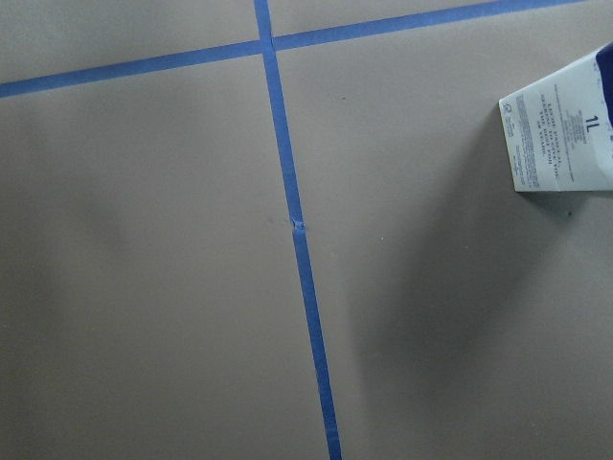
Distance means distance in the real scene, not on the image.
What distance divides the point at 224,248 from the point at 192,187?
0.168 feet

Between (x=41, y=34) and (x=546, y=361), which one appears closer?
(x=41, y=34)

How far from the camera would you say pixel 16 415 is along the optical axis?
1.130 ft

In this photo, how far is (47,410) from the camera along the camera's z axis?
34.4 centimetres

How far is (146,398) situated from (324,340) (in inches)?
5.70

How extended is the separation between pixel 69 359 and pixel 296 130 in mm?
246

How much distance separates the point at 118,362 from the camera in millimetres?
341

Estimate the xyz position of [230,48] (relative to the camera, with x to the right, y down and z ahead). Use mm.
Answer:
(-55, -133, 322)

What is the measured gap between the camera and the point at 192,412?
0.34 metres

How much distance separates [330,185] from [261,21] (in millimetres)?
128

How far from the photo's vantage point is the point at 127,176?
33.0 centimetres

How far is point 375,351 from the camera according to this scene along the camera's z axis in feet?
1.12

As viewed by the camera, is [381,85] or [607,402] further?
[607,402]

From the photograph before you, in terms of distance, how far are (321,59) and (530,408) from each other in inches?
12.23

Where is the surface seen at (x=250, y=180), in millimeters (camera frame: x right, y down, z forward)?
(-42, -39, 331)

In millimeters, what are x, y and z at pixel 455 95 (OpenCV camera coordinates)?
(109, -101, 326)

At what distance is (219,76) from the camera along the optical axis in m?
0.32

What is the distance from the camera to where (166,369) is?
1.123ft

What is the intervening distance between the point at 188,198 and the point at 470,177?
0.21 metres

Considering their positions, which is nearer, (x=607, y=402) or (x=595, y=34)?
(x=595, y=34)

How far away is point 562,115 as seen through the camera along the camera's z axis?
255 millimetres
